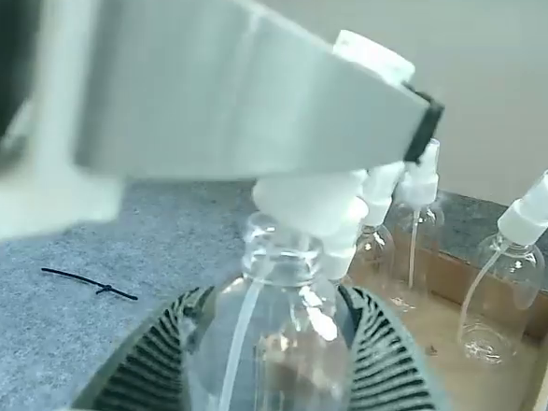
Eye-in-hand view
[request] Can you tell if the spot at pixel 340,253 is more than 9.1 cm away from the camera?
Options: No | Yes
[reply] Yes
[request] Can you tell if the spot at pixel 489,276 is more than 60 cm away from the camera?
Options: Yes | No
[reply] No
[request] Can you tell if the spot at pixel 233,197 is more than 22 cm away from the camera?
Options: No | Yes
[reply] Yes
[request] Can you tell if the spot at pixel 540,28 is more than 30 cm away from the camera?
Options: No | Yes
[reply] Yes
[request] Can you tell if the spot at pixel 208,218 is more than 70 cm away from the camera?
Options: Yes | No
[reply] No
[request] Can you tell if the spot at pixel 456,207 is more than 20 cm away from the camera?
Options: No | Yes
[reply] Yes
